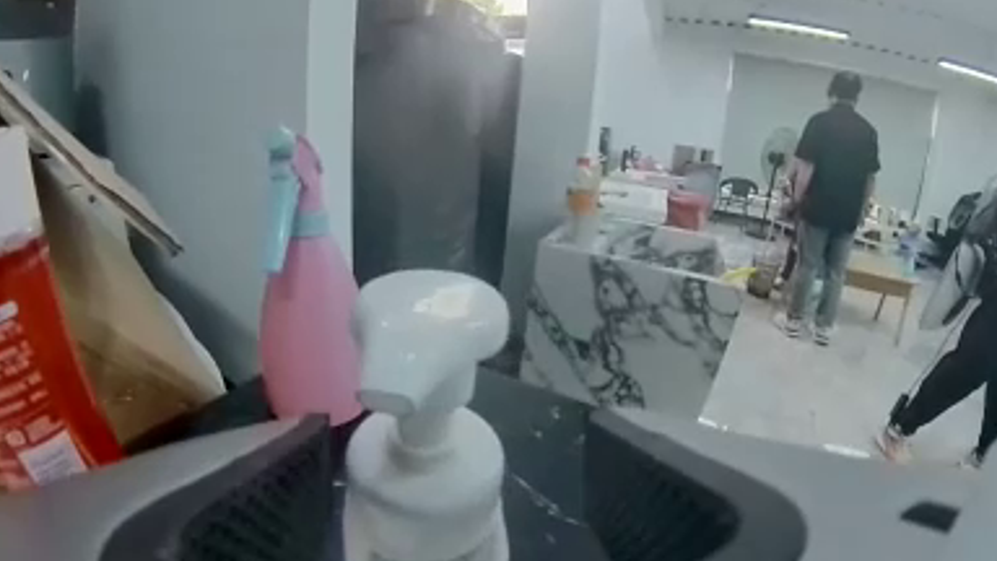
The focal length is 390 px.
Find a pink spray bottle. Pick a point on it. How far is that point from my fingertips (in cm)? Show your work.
Where the fingertips would meet: at (487, 411), depth ≈ 11.0 cm
Pink spray bottle: at (305, 312), depth ≈ 24.2 cm
Ahead = object depth - fingertip depth = 24.2 - 11.0 = 13.2 cm
Right of the fingertips ≈ -10.9 cm
Down from the fingertips ≈ 0.0 cm
Distance = sqrt(ahead^2 + right^2 + down^2) = sqrt(13.2^2 + (-10.9)^2 + 0.0^2) = 17.1 cm
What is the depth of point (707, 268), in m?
1.043
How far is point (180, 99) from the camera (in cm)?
73.7
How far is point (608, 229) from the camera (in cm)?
122.7
